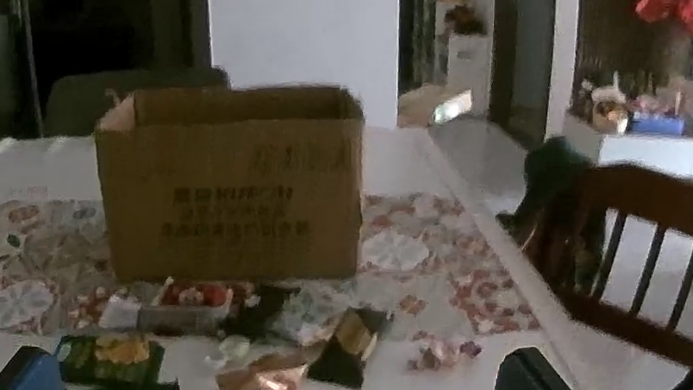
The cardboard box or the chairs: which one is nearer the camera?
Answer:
cardboard box
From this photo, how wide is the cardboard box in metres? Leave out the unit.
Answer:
0.227
